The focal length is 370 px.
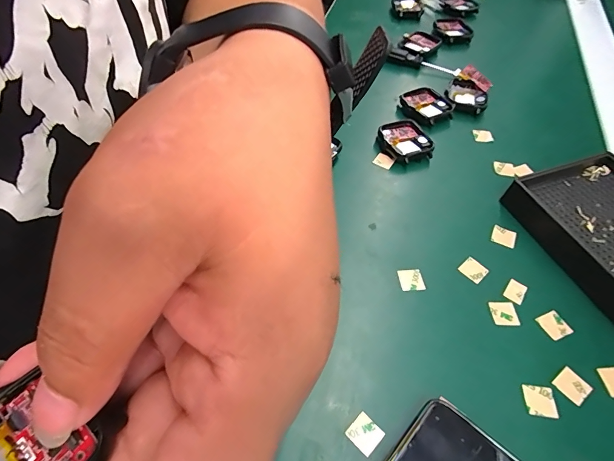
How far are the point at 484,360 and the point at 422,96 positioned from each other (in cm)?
24.9

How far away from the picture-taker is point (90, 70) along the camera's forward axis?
0.165m

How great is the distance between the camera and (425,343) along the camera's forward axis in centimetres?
23.2

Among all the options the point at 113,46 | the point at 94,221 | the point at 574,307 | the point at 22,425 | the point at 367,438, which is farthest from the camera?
the point at 574,307

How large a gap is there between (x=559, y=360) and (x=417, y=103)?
24.2 centimetres

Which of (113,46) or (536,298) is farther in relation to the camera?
(536,298)

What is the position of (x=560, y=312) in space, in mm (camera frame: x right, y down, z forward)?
(158, 51, 247)

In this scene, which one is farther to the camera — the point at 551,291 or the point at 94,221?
the point at 551,291

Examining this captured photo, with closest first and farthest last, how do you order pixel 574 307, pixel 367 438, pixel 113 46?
pixel 113 46
pixel 367 438
pixel 574 307

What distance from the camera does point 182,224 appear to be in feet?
0.244

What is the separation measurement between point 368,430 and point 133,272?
172mm

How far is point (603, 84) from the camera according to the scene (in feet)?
1.591

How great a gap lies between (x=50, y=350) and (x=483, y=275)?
254 mm

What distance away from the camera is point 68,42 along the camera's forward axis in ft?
0.493

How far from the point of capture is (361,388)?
21.1cm

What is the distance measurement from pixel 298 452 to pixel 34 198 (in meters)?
0.180

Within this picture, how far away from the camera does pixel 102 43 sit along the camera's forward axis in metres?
0.169

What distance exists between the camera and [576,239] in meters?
0.256

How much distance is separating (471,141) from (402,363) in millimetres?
223

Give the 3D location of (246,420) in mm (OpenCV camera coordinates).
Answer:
(-12, 38, 73)

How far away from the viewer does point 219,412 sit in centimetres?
7.4

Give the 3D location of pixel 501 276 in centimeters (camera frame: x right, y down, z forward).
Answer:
(12.9, 3.1, 26.1)
